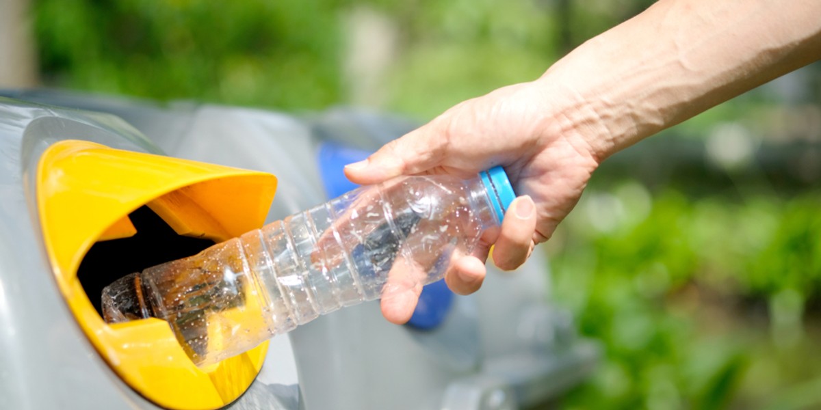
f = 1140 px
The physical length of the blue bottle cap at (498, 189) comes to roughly 28 mm.
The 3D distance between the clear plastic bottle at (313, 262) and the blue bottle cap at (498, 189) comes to 108 mm.
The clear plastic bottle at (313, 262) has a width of 56 mm.
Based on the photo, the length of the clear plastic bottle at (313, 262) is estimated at 230 mm.
